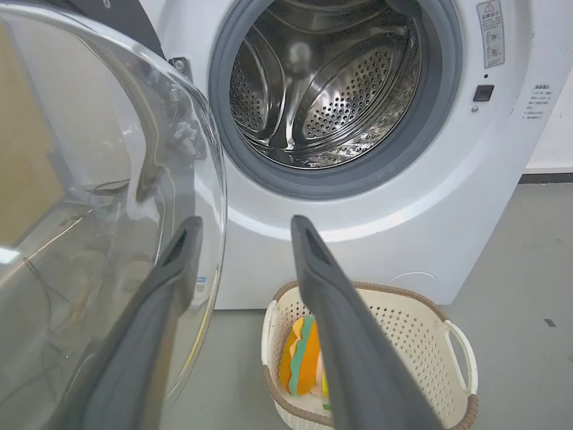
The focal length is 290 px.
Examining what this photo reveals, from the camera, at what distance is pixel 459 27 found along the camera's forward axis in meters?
0.36

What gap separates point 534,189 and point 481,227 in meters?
0.78

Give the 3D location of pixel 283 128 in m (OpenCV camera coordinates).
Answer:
(-0.009, -0.242, 0.815)

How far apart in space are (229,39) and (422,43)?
0.821 feet

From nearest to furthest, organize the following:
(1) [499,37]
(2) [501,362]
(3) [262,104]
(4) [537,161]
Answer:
(1) [499,37], (2) [501,362], (3) [262,104], (4) [537,161]

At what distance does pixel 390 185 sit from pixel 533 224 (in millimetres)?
739

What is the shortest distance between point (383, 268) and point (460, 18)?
414 mm

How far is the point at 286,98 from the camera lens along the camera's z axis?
766 mm

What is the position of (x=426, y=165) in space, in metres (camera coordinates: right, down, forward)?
(0.219, -0.079, 0.483)

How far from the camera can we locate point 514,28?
366 mm

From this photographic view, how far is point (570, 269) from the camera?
80.6cm

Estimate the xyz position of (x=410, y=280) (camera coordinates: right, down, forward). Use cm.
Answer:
(24.7, 13.1, 62.1)

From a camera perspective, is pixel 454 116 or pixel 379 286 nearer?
pixel 454 116

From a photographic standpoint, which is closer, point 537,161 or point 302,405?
point 302,405

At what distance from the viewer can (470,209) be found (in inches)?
20.40

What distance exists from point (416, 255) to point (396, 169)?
0.19 meters

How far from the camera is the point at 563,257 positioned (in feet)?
2.75

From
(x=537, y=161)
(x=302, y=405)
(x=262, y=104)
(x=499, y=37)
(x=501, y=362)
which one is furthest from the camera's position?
(x=537, y=161)

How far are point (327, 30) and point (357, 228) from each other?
0.46 meters

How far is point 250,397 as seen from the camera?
21.62 inches

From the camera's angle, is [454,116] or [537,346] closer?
[454,116]

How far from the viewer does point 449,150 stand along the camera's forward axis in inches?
18.48

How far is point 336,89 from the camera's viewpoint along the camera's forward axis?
0.74 meters
